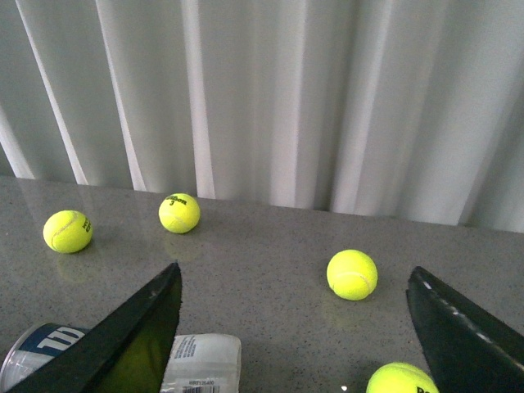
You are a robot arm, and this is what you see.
how far do the fingers have to go forward to get to the can at pixel column 44, row 340
Report lengths in centimetres. Reply in plain English.
Looks like 11.2 centimeters.
remaining gripper advance to the ball at pixel column 352, row 270? Report lengths in centimetres. Reply in plain English.
About 24.7 centimeters along the axis.
From what the wrist cam shows, up or down to be dead-on the can at pixel column 44, row 340? Reply in plain English.
Shift down, then it points at the can at pixel column 44, row 340.
The can at pixel column 44, row 340 — left of the gripper or not? Reply YES or NO.
YES.
Compared with the jaws, is the ball at pixel column 352, row 270 on the left or the right? Reply in plain English.
The answer is right.
